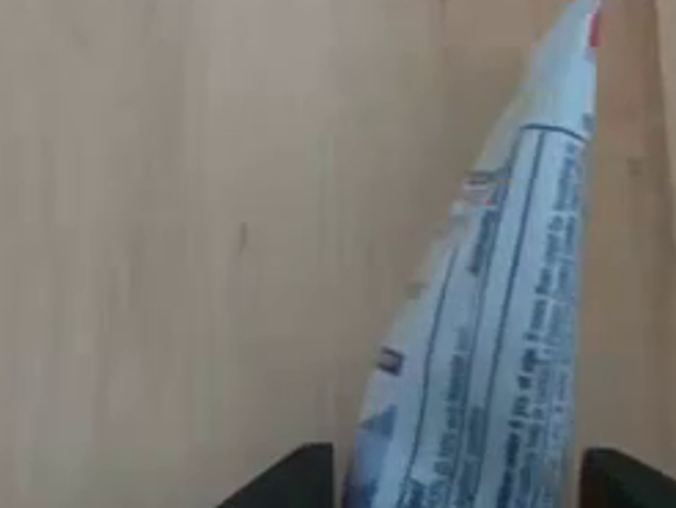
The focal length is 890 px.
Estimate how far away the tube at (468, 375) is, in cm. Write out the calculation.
Actual span ≈ 2.2 cm
Edge pixels: (378, 362), (574, 392)
Span in pixels = √((574 − 378)² + (392 − 362)²) = 198 px
Depth = focal length × actual span ÷ span in pixels = 890 × 2.2 ÷ 198 = 9.9 cm
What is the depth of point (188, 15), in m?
0.124
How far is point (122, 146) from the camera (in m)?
0.121
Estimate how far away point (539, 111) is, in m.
0.100
